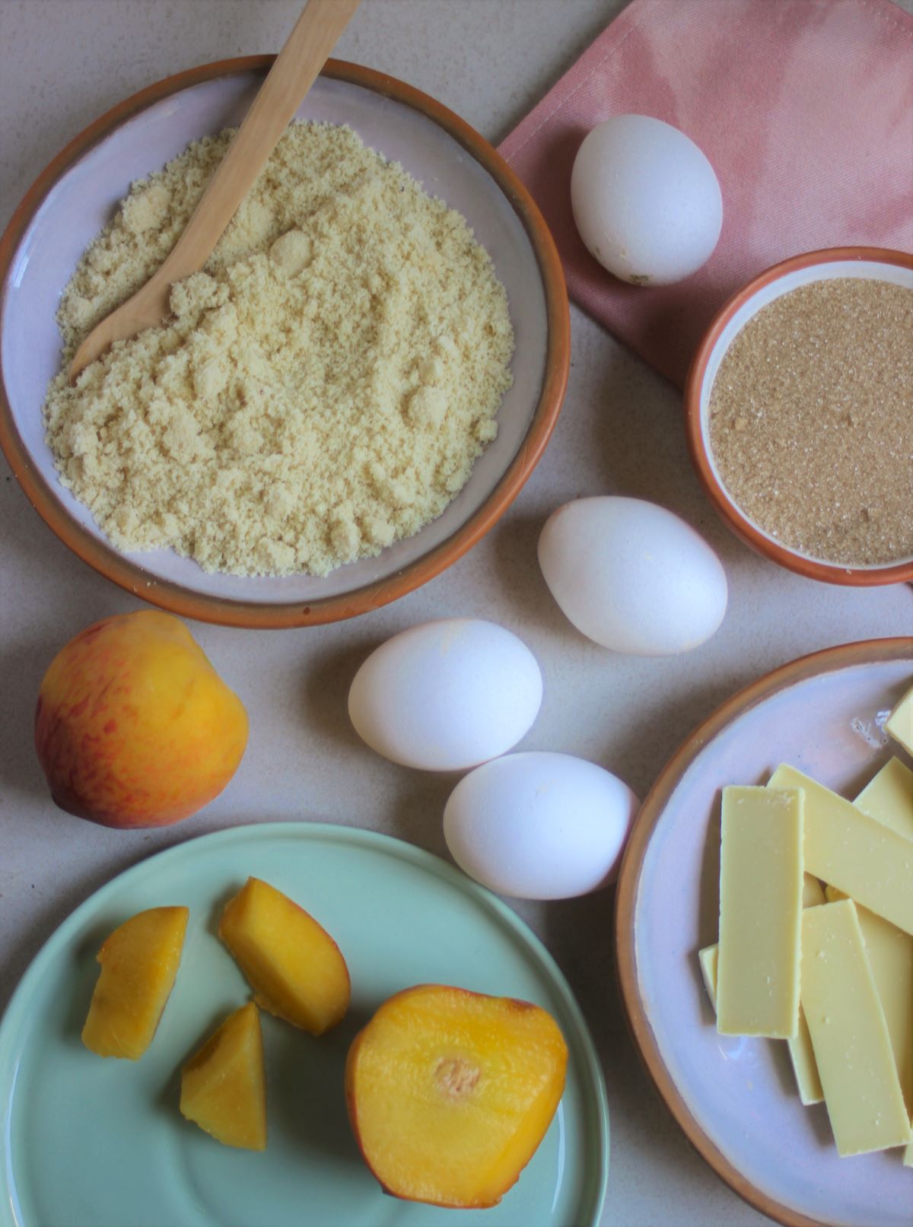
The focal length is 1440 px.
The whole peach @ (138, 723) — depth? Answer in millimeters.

About 401 mm

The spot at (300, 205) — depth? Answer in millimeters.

About 422 mm

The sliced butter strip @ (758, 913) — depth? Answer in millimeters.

About 435 mm

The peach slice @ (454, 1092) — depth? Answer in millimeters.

About 405 mm

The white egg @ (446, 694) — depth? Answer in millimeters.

About 416 mm

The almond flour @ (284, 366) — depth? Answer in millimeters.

About 417 mm

